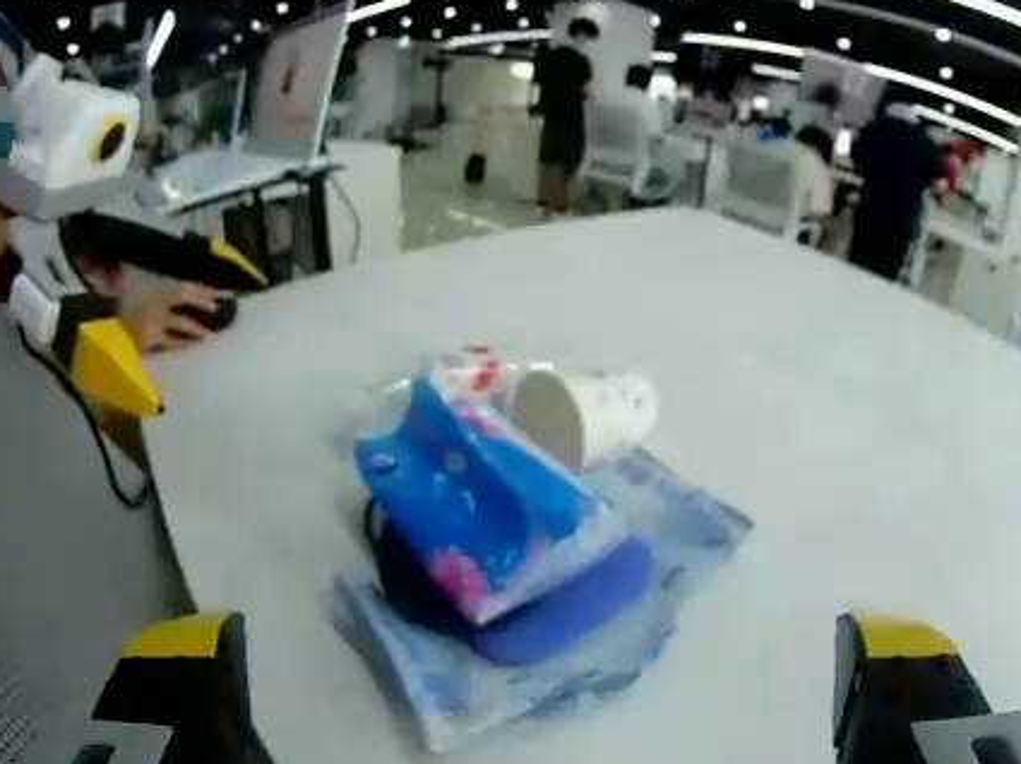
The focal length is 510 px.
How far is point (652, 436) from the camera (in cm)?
38.5
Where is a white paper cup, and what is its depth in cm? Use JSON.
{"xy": [592, 419], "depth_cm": 30.5}
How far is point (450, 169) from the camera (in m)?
4.76
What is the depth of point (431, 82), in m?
4.62
